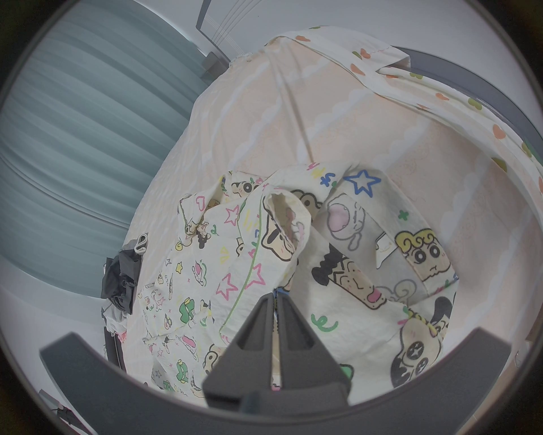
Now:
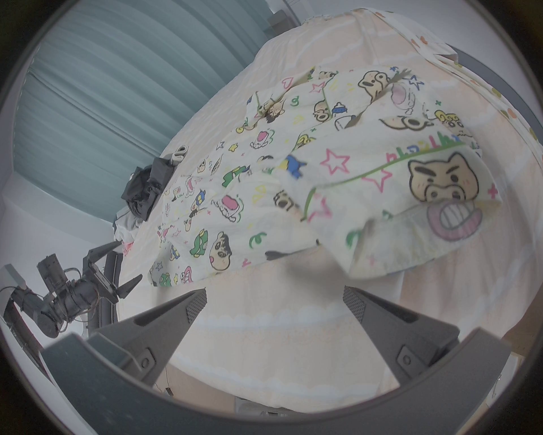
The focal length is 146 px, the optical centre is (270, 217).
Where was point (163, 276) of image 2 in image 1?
[165, 383]
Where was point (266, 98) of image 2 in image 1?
[189, 217]
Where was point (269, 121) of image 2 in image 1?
[200, 245]
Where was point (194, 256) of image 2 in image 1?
[180, 381]
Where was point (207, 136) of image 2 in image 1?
[160, 229]
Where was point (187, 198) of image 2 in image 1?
[158, 313]
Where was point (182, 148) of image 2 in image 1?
[142, 237]
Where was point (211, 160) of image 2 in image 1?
[166, 274]
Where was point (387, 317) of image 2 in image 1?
on the gripper
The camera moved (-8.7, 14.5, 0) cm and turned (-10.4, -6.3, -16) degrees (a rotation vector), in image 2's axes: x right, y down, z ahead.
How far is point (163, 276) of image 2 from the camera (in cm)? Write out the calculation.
In image 1: (165, 383)
Lens distortion: too large to triangulate
Depth by eye ≈ 27.5 cm
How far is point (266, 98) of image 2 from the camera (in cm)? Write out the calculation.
In image 1: (189, 217)
Lens distortion: too large to triangulate
Depth by eye ≈ 22.3 cm
